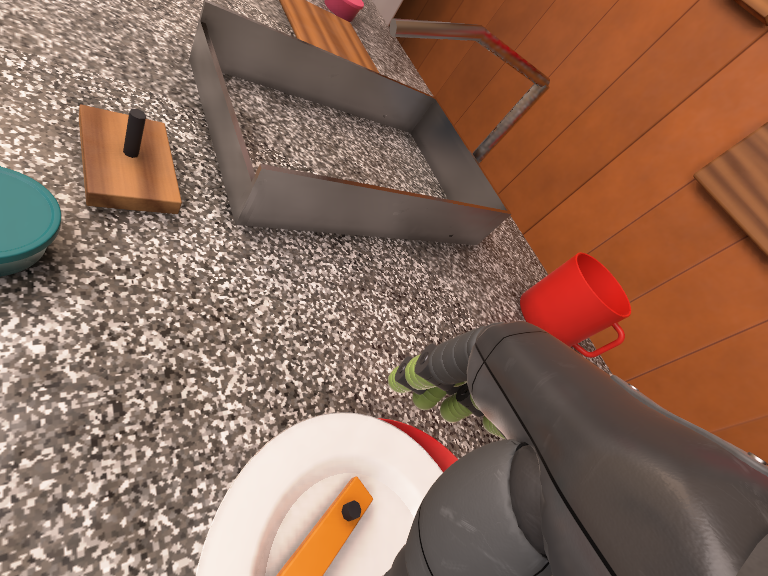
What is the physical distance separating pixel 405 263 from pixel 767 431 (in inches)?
47.01

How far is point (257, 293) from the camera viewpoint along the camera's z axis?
48.7 centimetres

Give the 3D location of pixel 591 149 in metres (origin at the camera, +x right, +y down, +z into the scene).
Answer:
(0.749, -0.500, 1.459)

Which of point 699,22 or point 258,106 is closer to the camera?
point 258,106

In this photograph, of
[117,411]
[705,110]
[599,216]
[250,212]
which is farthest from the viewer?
[599,216]

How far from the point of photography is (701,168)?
1.174 meters

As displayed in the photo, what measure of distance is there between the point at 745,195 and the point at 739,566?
143.1cm

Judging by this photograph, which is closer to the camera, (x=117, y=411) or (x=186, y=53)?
(x=117, y=411)

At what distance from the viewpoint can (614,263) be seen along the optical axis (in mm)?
1407

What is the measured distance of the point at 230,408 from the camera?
1.296ft

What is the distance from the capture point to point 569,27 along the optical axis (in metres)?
1.511

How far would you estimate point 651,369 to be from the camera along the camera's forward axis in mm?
1327

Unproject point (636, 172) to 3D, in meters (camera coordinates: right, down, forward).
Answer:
(0.843, -0.386, 1.351)

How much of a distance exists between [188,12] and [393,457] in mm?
851

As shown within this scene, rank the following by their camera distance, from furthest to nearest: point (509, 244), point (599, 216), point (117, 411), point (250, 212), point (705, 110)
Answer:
1. point (599, 216)
2. point (705, 110)
3. point (509, 244)
4. point (250, 212)
5. point (117, 411)

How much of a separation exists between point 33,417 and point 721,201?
151.2 centimetres

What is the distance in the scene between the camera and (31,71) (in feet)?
1.598

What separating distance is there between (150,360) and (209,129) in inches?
14.85

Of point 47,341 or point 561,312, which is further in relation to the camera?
point 561,312

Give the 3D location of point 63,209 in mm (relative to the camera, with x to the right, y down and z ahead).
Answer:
(-328, -80, 414)

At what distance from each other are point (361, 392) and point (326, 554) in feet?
0.657

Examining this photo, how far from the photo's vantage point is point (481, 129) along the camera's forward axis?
5.960 ft

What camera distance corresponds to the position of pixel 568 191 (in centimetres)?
152.4
